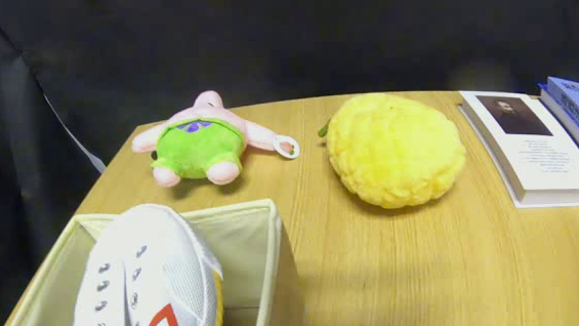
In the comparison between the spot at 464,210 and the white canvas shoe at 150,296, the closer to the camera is the white canvas shoe at 150,296.
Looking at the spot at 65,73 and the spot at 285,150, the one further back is the spot at 65,73.
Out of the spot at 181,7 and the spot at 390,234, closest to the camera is the spot at 390,234.
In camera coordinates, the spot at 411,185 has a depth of 13.7 in.
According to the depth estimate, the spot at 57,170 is 33.0 in from the camera.
